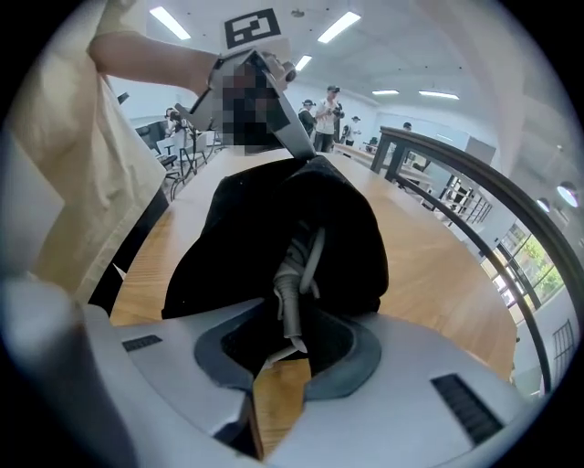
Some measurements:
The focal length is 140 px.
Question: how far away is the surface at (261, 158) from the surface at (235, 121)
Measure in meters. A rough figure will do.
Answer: Estimated: 0.46 m.

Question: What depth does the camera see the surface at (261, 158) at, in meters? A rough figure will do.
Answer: The camera is 0.54 m from the surface at (261, 158).

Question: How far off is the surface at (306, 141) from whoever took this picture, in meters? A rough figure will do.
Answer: Roughly 0.13 m.

